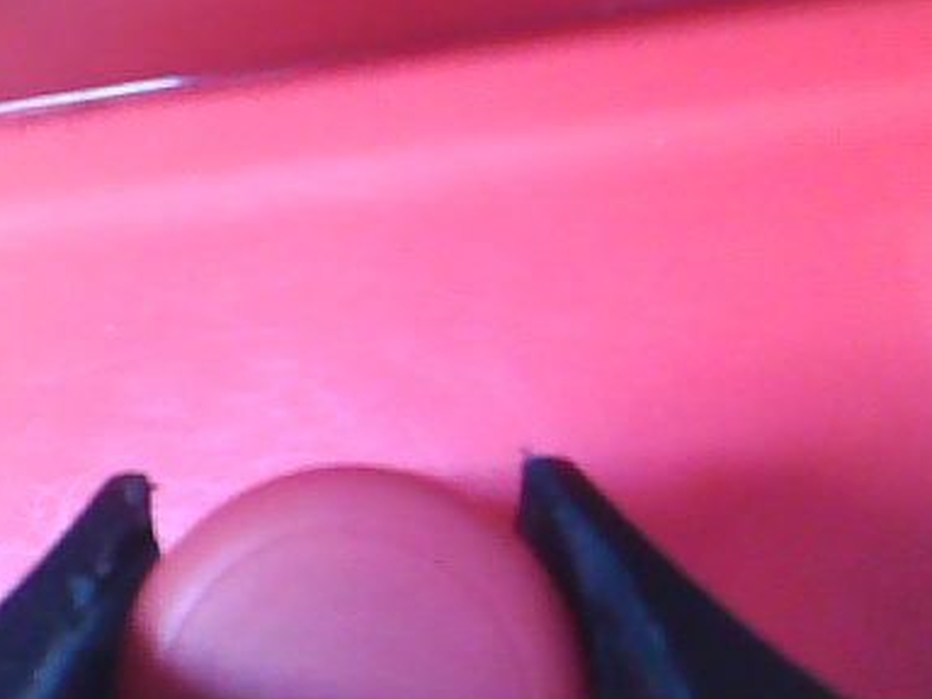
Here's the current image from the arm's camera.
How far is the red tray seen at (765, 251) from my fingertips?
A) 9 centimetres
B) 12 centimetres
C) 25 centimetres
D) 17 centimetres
A)

